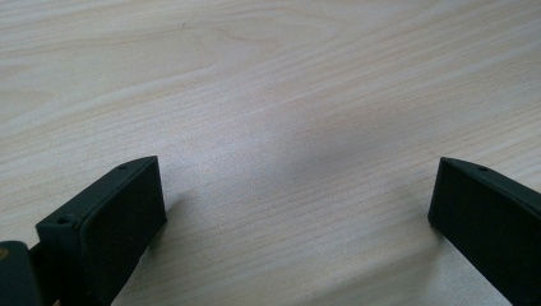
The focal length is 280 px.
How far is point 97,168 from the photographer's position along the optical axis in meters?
0.107

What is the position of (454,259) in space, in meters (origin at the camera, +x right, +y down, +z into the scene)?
(0.062, 0.036, 0.092)

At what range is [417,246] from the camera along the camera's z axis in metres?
0.094

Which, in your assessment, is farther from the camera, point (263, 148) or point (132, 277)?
point (263, 148)

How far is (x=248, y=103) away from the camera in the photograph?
0.119 meters

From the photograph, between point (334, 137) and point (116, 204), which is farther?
point (334, 137)

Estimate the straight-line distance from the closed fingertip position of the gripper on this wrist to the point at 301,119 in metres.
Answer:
0.022

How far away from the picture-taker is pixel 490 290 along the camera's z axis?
0.087m

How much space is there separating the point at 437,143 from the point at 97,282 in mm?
121

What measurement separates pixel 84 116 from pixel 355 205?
0.117 m

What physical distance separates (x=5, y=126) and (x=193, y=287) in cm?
10.5

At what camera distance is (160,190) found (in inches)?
3.34

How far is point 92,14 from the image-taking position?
14.4cm

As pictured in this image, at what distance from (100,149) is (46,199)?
0.083 ft

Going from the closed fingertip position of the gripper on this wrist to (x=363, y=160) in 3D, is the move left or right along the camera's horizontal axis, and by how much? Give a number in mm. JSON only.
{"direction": "right", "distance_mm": 26}

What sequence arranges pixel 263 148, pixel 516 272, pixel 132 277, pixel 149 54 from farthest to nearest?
pixel 149 54
pixel 263 148
pixel 132 277
pixel 516 272

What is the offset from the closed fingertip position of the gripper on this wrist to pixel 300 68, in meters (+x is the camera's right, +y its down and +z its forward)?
(0.004, -0.047, 0.014)

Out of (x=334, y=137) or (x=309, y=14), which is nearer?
(x=334, y=137)

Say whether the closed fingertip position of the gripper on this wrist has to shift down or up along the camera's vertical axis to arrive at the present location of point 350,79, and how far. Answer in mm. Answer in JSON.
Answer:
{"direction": "up", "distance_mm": 41}

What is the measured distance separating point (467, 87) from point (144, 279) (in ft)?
0.495

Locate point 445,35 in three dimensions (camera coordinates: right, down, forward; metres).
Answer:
(0.087, -0.059, 0.137)

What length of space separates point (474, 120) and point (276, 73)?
87 millimetres

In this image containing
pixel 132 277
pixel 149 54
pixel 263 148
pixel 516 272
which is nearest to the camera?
pixel 516 272

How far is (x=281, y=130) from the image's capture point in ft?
0.373

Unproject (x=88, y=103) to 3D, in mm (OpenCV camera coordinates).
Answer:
(-79, -22, 120)

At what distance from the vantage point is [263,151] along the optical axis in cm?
11.0

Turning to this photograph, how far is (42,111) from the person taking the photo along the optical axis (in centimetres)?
11.9
